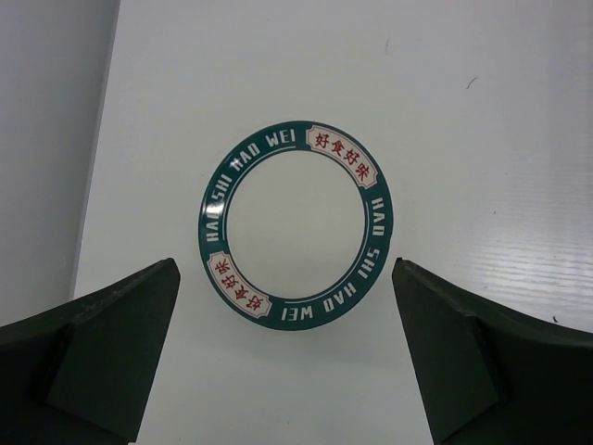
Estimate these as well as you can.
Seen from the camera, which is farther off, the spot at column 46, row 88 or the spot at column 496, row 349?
the spot at column 46, row 88
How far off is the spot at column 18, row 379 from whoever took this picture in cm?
about 6.6 cm
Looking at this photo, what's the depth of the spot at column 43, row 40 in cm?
about 48.1 cm
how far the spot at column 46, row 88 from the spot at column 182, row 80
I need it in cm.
about 23.2 cm
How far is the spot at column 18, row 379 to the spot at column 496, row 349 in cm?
about 9.2 cm
